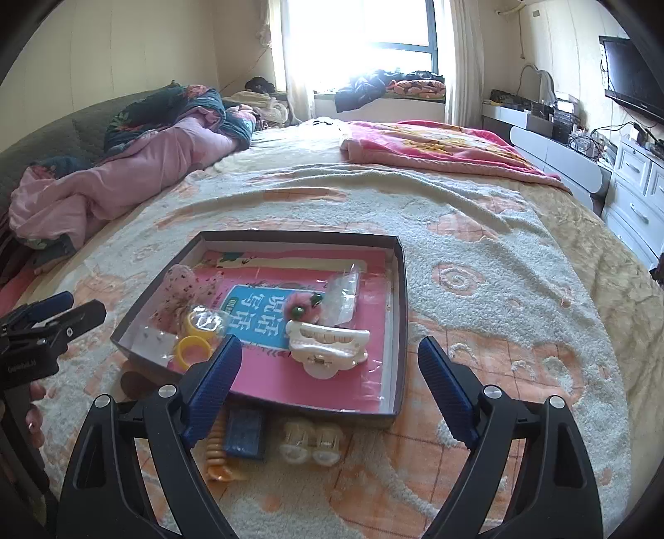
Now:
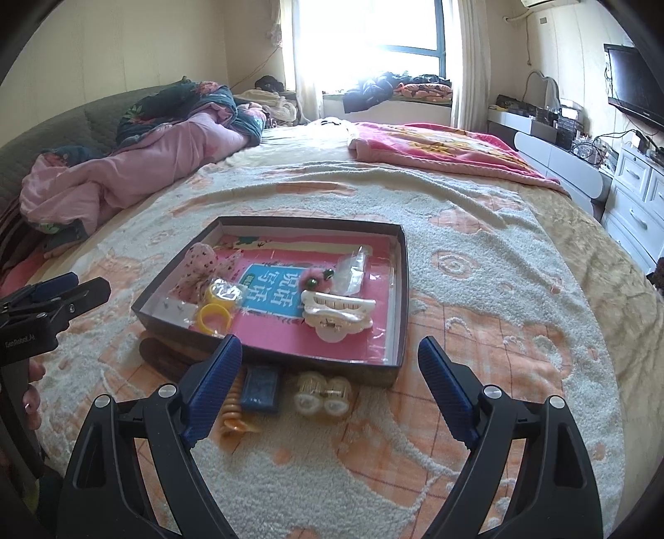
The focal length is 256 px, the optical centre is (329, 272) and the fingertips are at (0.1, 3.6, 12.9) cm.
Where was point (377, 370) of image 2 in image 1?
[371, 418]
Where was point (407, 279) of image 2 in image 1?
[405, 299]
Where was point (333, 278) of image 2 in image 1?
[322, 303]
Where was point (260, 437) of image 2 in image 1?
[247, 484]
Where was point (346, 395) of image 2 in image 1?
[337, 444]
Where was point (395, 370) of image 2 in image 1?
[392, 417]
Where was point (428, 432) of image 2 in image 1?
[428, 476]
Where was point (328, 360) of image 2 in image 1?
[316, 409]
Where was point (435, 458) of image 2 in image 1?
[434, 504]
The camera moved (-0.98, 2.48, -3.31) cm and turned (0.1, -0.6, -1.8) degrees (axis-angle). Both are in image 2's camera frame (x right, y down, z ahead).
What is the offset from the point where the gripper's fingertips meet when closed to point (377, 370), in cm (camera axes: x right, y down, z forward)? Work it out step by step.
In image 1: (371, 418)
Lens distortion: too large to triangulate
Depth ~ 18.5 cm
Right of the camera ~ 3.7 cm
Down from the camera ~ 7.6 cm
Offset = (right, down, depth) - fingertips = (3.7, 7.6, 18.5) - (0.1, 3.6, 12.9) = (3.6, 4.0, 5.6) cm
Between the fingers? no
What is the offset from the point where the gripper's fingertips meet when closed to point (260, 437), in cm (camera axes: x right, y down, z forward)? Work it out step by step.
In image 1: (247, 484)
Lens distortion: too large to triangulate
Depth ~ 16.9 cm
Right of the camera ~ -5.5 cm
Down from the camera ~ 13.3 cm
Offset = (right, down, depth) - fingertips = (-5.5, 13.3, 16.9) - (0.1, 3.6, 12.9) = (-5.6, 9.7, 4.0) cm
Between the fingers? no
